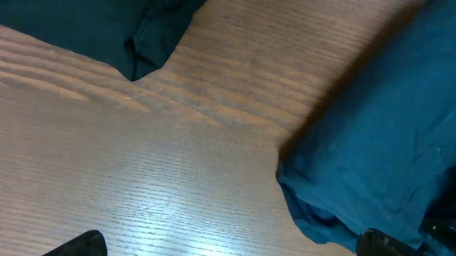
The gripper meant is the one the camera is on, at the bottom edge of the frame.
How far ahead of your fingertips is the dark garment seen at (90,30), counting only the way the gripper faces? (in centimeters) Close to 16.9 centimeters.
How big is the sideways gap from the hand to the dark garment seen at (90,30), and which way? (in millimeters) I'd say 117 millimeters to the left.
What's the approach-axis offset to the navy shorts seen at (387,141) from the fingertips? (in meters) 0.187 meters forward.
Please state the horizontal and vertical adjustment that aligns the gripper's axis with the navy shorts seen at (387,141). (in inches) To line the gripper up with the navy shorts seen at (387,141) in its own frame, it should move 6.5 inches to the right and 1.8 inches down.
